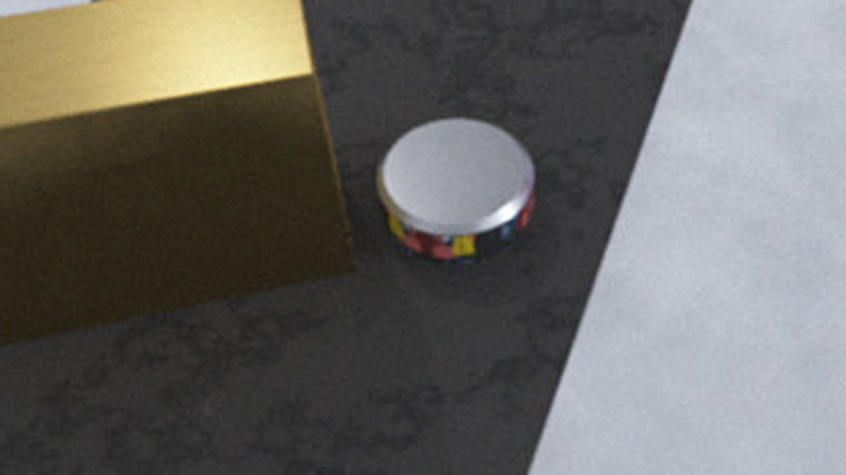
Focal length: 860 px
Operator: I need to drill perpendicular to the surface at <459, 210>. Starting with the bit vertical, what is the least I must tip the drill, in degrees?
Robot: 0
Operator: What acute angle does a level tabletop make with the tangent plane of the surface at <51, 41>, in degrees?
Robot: 0
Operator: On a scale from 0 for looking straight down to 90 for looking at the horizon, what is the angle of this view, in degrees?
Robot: 39
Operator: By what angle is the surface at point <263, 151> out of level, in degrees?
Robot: 90
